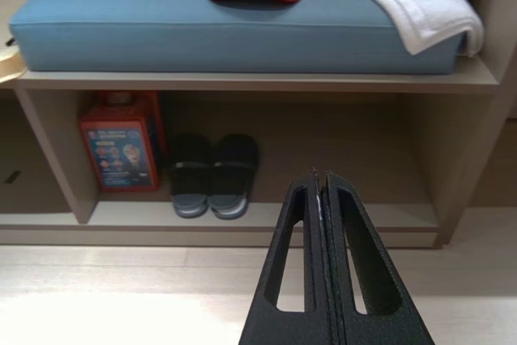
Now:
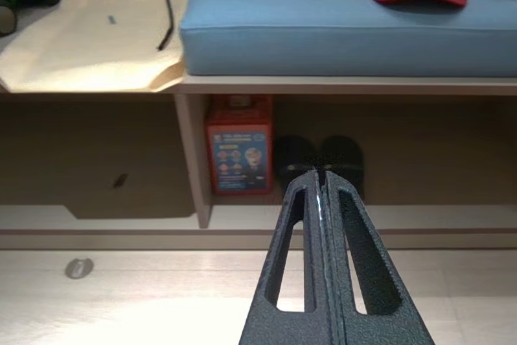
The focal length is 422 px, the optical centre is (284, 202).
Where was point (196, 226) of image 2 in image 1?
[76, 221]
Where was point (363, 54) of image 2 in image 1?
[195, 50]
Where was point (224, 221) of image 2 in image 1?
[108, 217]
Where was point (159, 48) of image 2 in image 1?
[7, 43]
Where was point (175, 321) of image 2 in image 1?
[43, 315]
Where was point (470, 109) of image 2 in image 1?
[382, 109]
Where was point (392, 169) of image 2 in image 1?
[287, 168]
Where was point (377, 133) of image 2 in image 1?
[281, 132]
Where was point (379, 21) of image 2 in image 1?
[206, 17]
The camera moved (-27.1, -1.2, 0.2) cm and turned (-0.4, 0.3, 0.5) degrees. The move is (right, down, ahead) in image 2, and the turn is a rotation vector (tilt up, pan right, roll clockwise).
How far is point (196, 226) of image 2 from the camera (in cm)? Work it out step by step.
Same point in image 1: (76, 221)
Lens distortion: small
Corrected for the turn = (76, 221) rotated by (0.4, -0.3, -0.5) degrees = (73, 220)
Shift in x = 73 - 196 = -123 px
Pixels from centre = 73 - 284 = -211 px
Depth = (focal length * move right - pixels from centre * move ahead) / shift = (422 * (-27.1) - (-211) * 0.2) / (-123) = (-11436.2 - (-42.2)) / (-123) = -11394 / (-123) = 92.6 cm
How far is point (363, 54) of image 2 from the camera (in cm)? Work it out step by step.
Same point in image 1: (195, 50)
Lens distortion: small
Corrected for the turn = (195, 50) rotated by (0.4, -0.3, -0.5) degrees = (191, 47)
Shift in x = 191 - 363 = -172 px
Pixels from centre = 191 - 284 = -93 px
Depth = (focal length * move right - pixels from centre * move ahead) / shift = (422 * (-27.1) - (-93) * 0.2) / (-172) = (-11436.2 - (-18.6)) / (-172) = -11417.6 / (-172) = 66.4 cm
